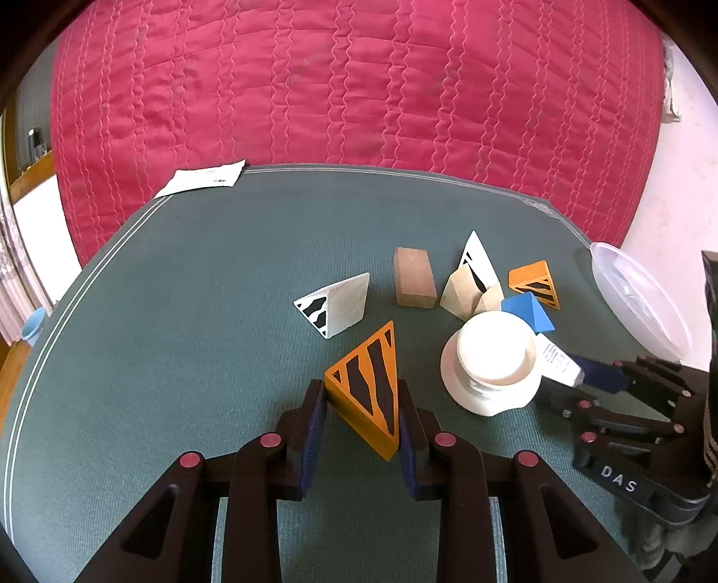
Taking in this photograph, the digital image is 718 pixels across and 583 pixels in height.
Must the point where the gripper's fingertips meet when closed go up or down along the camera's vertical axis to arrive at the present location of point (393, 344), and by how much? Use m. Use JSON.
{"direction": "up", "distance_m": 0.022}

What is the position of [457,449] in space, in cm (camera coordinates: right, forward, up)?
(2.9, 7.1, -3.9)

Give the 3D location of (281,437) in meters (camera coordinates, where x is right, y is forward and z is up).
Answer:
(-0.024, 0.078, -0.038)

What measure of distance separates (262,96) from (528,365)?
51.9 cm

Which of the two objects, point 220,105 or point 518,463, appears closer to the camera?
point 518,463

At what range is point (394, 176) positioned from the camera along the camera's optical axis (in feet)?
1.36

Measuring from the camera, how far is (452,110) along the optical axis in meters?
0.39

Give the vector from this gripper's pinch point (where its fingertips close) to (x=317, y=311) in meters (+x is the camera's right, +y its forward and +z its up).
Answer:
(-0.024, 0.032, 0.037)

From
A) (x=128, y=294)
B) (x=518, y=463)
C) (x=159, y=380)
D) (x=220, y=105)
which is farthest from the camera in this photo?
(x=220, y=105)

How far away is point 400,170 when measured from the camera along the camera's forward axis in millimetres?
445

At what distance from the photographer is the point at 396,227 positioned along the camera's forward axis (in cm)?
28.9

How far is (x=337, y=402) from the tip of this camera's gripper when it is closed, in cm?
2.1

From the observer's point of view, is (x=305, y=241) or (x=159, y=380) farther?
(x=305, y=241)

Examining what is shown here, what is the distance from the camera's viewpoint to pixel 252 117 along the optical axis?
36.3 centimetres

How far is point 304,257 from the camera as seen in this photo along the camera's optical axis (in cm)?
23.6

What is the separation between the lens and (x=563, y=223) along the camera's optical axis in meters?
0.40

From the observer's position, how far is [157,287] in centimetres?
19.5

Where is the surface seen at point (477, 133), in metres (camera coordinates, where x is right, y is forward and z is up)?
(0.231, 0.416, 0.353)

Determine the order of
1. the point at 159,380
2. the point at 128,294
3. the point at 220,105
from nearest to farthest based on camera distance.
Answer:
the point at 159,380
the point at 128,294
the point at 220,105

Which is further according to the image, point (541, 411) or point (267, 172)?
point (267, 172)

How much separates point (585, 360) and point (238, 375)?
0.23 metres

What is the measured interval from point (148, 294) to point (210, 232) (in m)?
0.10

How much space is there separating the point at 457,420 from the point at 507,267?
0.19 m

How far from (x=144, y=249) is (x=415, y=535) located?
0.35 metres

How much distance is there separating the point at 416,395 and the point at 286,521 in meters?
0.10

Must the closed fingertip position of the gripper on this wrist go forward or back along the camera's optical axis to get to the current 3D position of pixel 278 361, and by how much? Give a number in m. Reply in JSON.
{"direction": "forward", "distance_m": 0.029}

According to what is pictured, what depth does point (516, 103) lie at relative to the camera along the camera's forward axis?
1.176 ft
